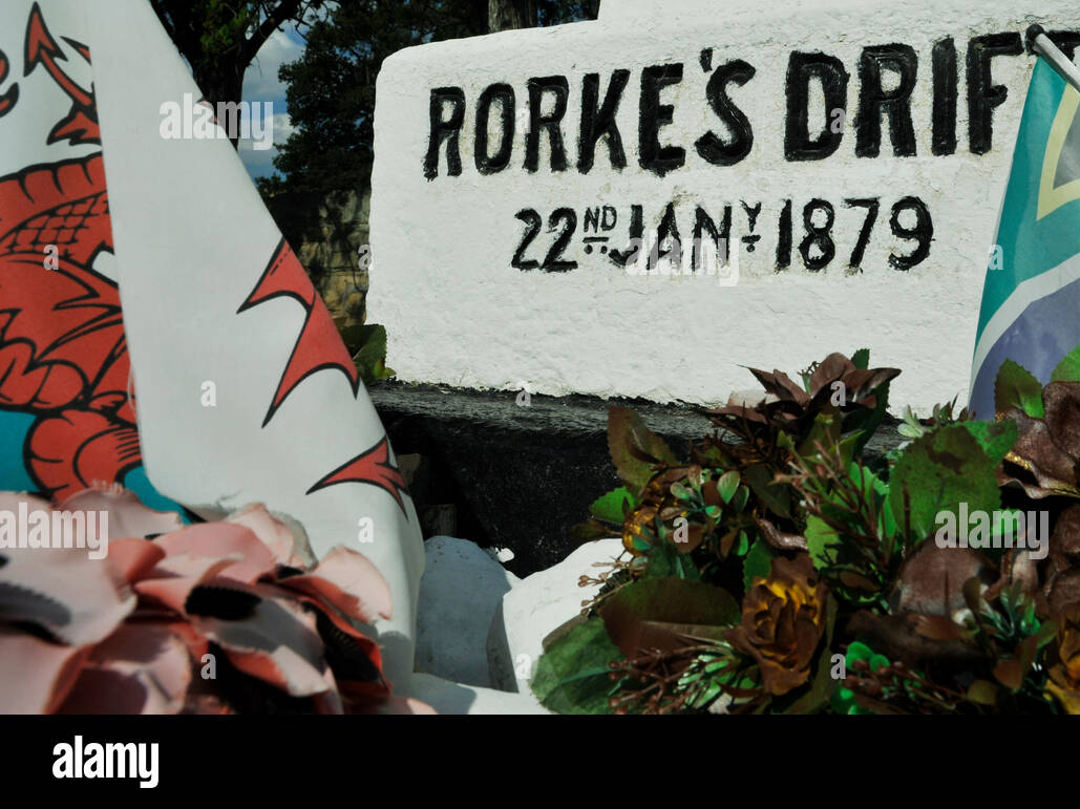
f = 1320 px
> Could you estimate how far the dark stone plinth @ (522, 461) is from the camera, in mm?
1031 mm
